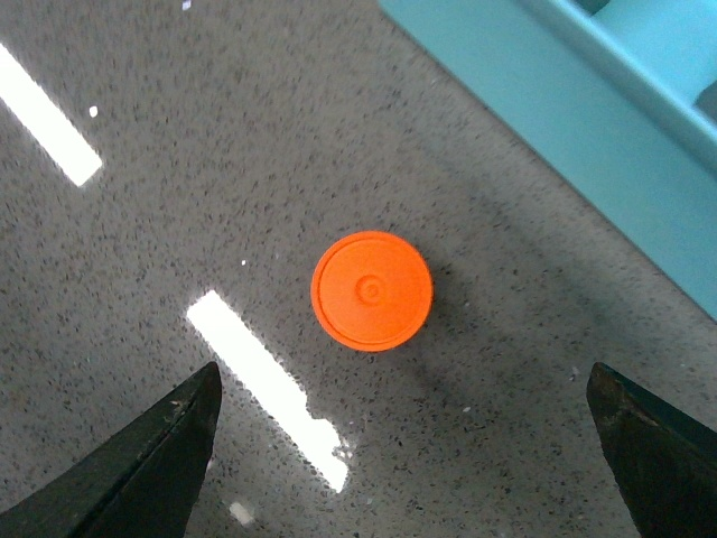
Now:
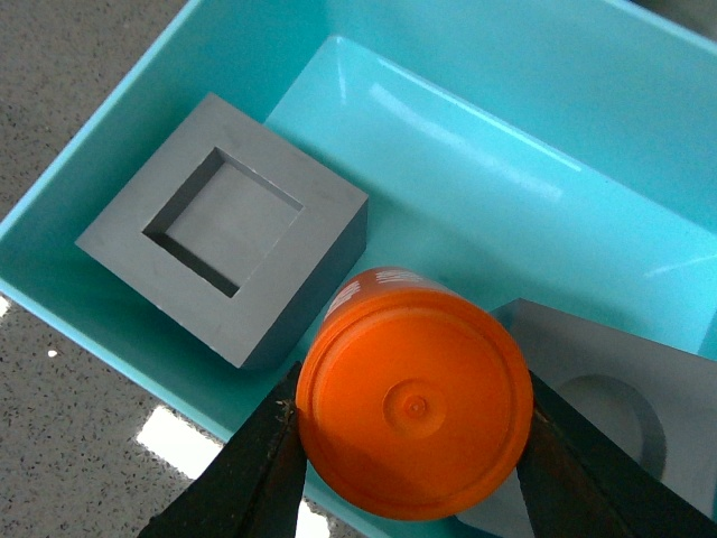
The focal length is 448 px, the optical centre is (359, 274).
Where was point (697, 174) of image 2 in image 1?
out of view
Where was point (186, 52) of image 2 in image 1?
out of view
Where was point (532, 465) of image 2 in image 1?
on the gripper
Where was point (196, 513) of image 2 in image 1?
on the gripper
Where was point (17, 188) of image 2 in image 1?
out of view
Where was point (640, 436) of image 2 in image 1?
out of view
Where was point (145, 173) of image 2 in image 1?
out of view
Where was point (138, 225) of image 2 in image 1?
out of view
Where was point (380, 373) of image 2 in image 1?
moved
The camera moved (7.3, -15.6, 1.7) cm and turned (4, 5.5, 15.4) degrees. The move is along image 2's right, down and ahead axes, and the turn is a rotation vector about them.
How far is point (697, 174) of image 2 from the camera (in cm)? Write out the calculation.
Match in image 1: out of view, so can't triangulate
Depth ≈ 24.3 cm
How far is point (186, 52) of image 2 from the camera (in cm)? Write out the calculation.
Match in image 1: out of view, so can't triangulate
Depth ≈ 20.0 cm
